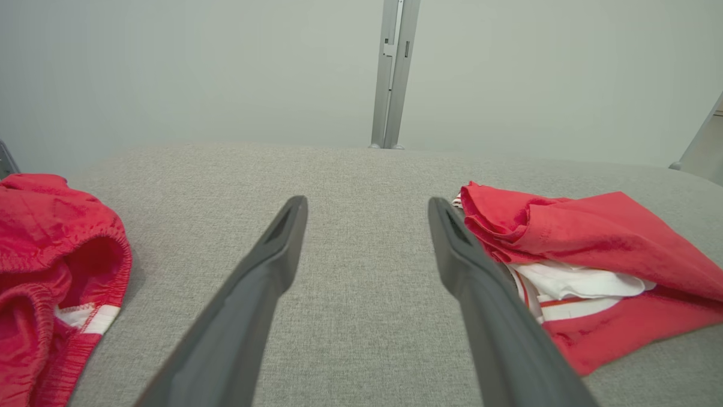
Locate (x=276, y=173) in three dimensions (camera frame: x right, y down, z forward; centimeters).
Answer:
(-10.9, -3.9, 37.3)

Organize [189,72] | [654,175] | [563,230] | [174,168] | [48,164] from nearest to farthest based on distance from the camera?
1. [563,230]
2. [174,168]
3. [654,175]
4. [189,72]
5. [48,164]

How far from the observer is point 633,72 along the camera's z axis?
2.420 feet

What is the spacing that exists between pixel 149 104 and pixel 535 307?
879 millimetres

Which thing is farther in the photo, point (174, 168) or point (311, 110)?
point (311, 110)

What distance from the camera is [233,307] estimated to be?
2.47 inches

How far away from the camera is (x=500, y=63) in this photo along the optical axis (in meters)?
0.708

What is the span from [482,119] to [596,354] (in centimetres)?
69.7

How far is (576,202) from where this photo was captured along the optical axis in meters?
0.303

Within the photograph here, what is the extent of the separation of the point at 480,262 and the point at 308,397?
15.5cm

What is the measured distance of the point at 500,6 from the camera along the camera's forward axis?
25.02 inches

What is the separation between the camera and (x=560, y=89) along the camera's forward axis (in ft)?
2.467

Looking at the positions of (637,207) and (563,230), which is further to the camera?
(637,207)

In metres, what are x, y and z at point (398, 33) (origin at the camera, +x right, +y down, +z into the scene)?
(0.086, -0.392, 0.658)

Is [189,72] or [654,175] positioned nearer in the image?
[654,175]

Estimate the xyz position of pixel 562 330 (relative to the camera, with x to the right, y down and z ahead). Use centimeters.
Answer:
(13.8, 8.7, 20.2)

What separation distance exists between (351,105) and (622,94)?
0.741m

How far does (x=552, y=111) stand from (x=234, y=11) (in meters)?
0.836

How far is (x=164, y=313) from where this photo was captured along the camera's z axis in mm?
210

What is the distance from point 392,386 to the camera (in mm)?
186

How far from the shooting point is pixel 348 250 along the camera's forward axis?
0.268m

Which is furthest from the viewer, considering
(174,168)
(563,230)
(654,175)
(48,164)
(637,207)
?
(48,164)

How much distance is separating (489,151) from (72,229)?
88.4 centimetres
